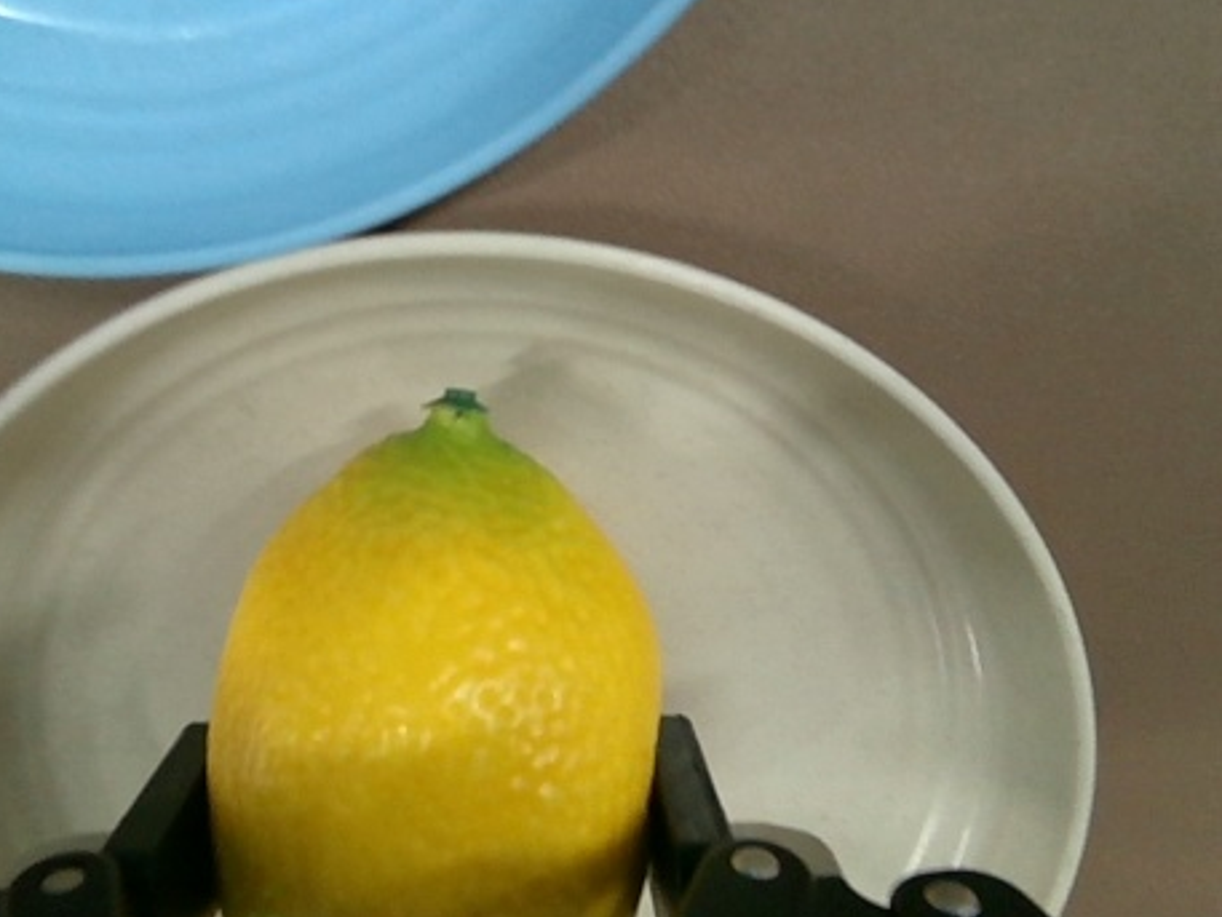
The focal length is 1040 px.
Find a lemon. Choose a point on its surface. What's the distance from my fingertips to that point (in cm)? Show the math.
Where the fingertips would meet: at (438, 757), depth ≈ 16.4 cm
Lemon: at (437, 685), depth ≈ 11.5 cm
Ahead = object depth - fingertip depth = 11.5 - 16.4 = -4.9 cm
Right of the fingertips ≈ 0.3 cm
Down from the fingertips ≈ -2.6 cm
Total distance = √(ahead² + right² + down²) = √((-4.9)² + 0.3² + (-2.6)²) = 5.6 cm
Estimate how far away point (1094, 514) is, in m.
0.171
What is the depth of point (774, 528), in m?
0.159
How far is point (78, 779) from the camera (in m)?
0.175
